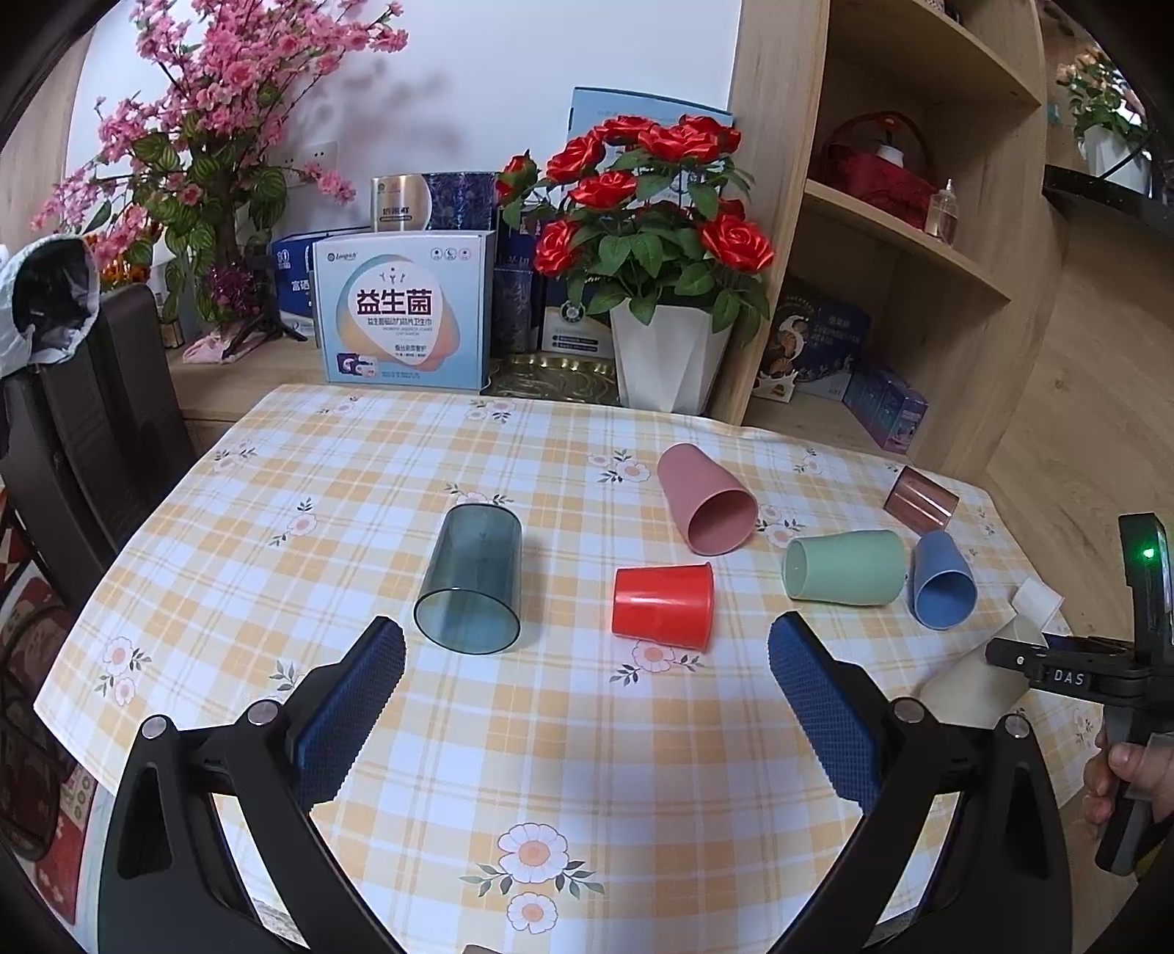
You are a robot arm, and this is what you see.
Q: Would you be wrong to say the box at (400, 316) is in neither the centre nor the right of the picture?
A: no
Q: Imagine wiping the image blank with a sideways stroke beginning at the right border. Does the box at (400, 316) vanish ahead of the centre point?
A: no
